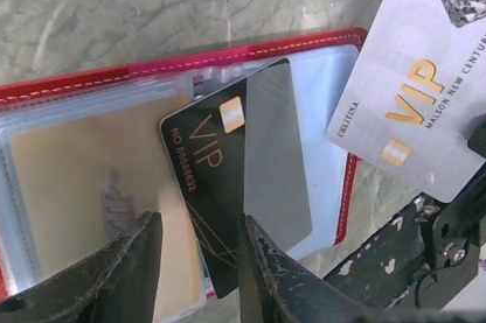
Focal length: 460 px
[request] Is the grey VIP card near x=276, y=188 to the right of the white card near x=478, y=28 or to the left of it, in the image?
[reply] left
[request] For the dark VIP card near x=234, y=147 to end up at the white card near x=478, y=28, does it shift right or left?
[reply] right
